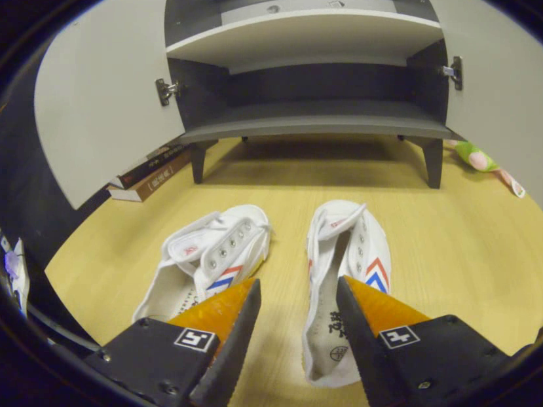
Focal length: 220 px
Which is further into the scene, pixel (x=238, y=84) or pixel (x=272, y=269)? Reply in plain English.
Of pixel (x=238, y=84) and pixel (x=272, y=269), the more distant from the viewpoint is pixel (x=238, y=84).
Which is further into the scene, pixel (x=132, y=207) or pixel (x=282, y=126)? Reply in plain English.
Of pixel (x=132, y=207) and pixel (x=282, y=126), the more distant from the viewpoint is pixel (x=132, y=207).
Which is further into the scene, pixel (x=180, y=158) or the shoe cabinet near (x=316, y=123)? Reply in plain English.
Of pixel (x=180, y=158) and the shoe cabinet near (x=316, y=123), the more distant from the viewpoint is pixel (x=180, y=158).
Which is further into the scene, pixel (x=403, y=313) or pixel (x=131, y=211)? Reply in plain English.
Of pixel (x=403, y=313) and pixel (x=131, y=211), the more distant from the viewpoint is pixel (x=131, y=211).
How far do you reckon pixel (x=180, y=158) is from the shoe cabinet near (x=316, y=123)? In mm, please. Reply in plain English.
Going straight from pixel (x=180, y=158) to the shoe cabinet near (x=316, y=123) covers 394 millimeters.
